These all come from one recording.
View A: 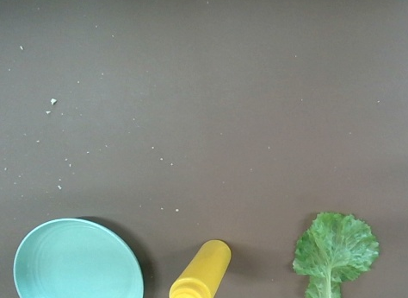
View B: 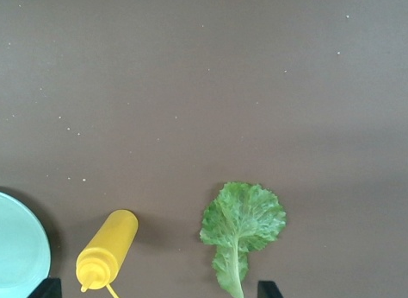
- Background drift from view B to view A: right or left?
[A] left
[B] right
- [B] right
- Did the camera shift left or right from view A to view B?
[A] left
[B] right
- [B] right
